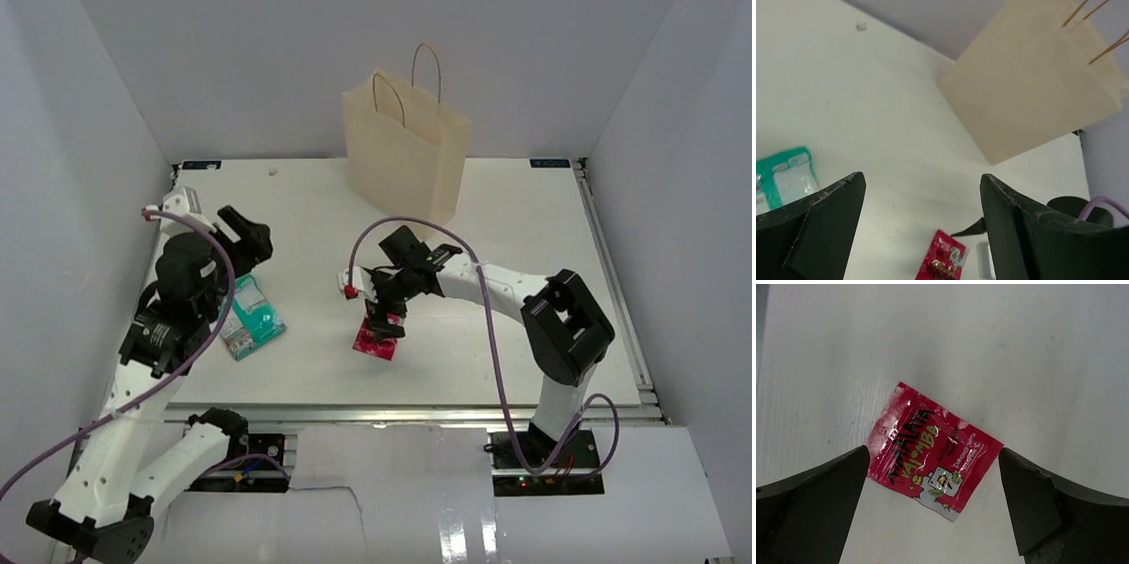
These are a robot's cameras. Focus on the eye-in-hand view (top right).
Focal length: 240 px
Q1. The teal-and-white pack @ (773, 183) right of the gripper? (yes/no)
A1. no

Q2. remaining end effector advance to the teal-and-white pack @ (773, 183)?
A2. about 11.4 cm

